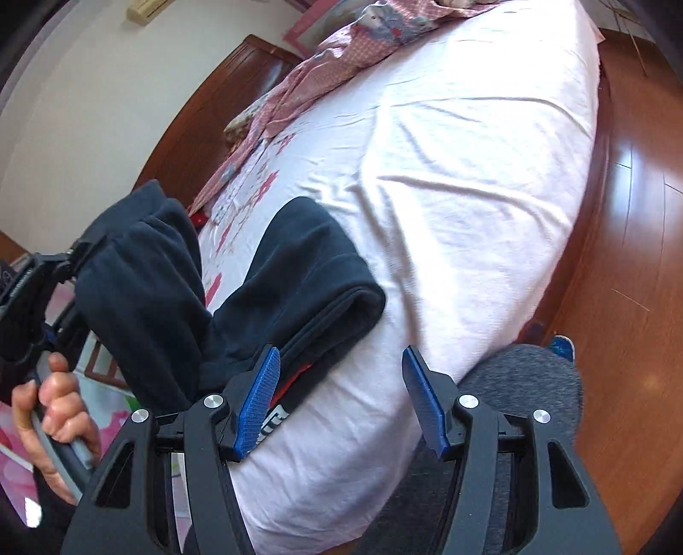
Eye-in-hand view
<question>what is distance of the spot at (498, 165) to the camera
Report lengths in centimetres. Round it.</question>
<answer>Depth: 18 centimetres.</answer>
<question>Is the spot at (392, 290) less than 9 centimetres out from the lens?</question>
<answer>No</answer>
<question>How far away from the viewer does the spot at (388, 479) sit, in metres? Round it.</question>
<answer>About 0.16 metres from the camera.</answer>
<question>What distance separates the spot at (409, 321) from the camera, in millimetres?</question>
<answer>It's about 189 millimetres away.</answer>
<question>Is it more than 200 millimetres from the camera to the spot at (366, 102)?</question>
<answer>Yes</answer>
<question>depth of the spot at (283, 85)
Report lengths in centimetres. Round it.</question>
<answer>That's 87 centimetres.</answer>
